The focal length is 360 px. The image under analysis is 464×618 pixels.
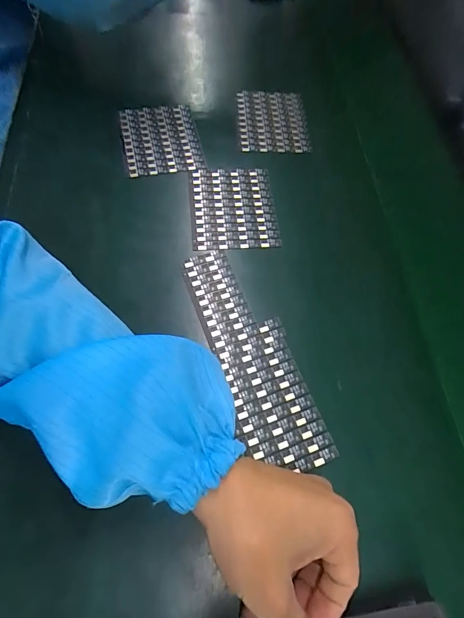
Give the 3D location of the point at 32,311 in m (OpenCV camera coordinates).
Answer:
(-0.118, 0.001, 0.214)

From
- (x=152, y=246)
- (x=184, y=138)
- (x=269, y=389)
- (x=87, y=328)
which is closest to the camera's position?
(x=87, y=328)

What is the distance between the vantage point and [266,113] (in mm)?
436

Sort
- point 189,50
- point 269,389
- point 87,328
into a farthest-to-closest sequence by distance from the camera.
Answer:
point 189,50
point 269,389
point 87,328

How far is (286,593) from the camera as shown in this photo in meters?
0.177

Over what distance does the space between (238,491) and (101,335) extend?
0.116 m

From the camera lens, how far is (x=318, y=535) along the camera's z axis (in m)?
0.188

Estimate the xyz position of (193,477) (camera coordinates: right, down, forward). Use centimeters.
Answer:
(-2.0, 8.6, 18.4)

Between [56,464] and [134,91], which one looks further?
[134,91]

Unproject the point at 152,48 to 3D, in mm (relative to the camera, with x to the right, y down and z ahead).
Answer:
(-110, -362, 501)

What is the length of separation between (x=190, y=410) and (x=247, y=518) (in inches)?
2.42

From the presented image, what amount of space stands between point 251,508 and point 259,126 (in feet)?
1.308

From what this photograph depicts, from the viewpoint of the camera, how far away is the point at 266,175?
0.385m

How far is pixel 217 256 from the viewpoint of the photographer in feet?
1.106

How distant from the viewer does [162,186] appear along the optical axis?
0.373m

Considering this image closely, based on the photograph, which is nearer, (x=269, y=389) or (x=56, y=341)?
(x=56, y=341)

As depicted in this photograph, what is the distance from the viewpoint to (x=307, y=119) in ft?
1.401

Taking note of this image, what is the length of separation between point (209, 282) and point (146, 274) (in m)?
0.057

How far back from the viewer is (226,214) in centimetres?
35.8

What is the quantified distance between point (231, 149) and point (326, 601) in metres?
0.408

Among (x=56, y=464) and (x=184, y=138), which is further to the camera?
(x=184, y=138)

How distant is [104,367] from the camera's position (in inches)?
7.74

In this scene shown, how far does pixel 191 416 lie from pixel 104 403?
0.153ft
